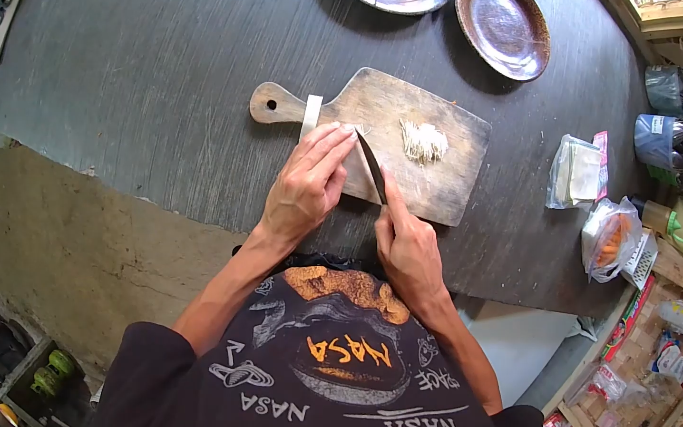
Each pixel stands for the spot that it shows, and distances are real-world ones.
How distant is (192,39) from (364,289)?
37.5 centimetres

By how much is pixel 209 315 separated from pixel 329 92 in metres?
0.32

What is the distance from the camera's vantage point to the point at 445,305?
0.34 m

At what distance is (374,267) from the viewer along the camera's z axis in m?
0.40

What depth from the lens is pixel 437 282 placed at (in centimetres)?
33.7

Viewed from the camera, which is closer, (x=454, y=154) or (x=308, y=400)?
(x=308, y=400)

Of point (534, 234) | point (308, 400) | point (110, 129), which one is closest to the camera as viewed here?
point (308, 400)

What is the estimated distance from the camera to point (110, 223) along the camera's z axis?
1184mm

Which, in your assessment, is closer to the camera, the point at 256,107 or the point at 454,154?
the point at 256,107

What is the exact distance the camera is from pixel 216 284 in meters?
0.34

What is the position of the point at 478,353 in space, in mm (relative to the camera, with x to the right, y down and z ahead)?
(197, 201, 349)

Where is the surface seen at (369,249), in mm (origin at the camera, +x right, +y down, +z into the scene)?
(39, 51, 404)

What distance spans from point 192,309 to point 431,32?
0.49 m

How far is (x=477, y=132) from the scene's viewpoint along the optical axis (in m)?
0.37

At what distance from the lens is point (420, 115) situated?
0.35 m

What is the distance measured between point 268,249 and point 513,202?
394 mm

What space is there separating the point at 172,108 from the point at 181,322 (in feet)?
0.92

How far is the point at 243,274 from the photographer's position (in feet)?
1.10

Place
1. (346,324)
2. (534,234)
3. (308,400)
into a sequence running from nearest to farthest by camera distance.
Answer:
(308,400) < (346,324) < (534,234)

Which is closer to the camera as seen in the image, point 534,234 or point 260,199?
point 260,199

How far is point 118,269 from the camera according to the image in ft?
4.15

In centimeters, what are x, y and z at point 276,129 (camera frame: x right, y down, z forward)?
(-8.0, -10.3, 34.2)

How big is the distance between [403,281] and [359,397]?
166 millimetres
